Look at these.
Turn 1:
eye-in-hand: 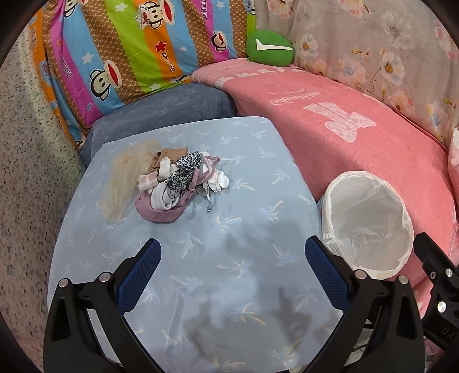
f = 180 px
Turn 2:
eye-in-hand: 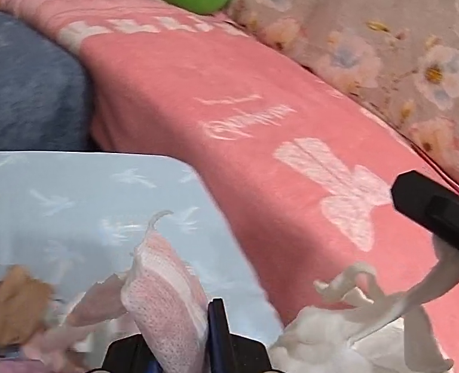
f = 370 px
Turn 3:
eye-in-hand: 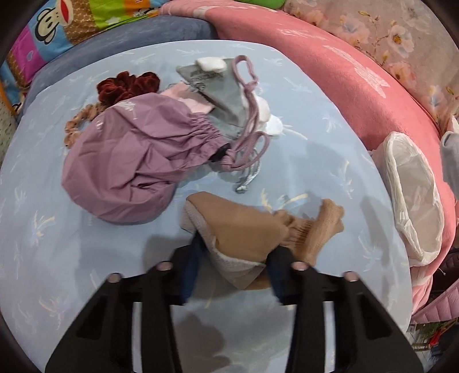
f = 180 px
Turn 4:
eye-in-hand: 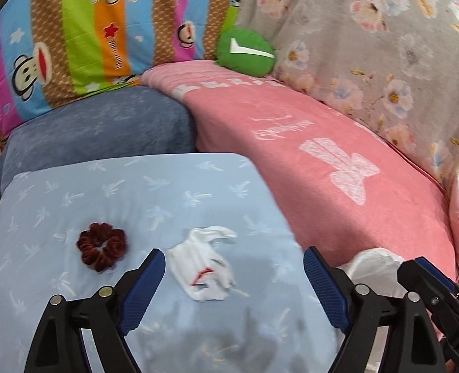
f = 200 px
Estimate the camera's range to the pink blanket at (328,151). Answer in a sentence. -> I'd estimate 50.5 cm.
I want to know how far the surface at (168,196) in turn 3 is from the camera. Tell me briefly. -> 12.7 cm.
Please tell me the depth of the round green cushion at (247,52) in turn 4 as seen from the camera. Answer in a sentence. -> The round green cushion at (247,52) in turn 4 sits about 94.2 cm away.
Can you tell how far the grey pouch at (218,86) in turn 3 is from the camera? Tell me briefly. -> 13.0 cm from the camera.
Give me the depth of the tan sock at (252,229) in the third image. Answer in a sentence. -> I'd estimate 9.6 cm.
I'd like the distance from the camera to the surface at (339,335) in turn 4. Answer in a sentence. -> The surface at (339,335) in turn 4 sits about 20.3 cm away.
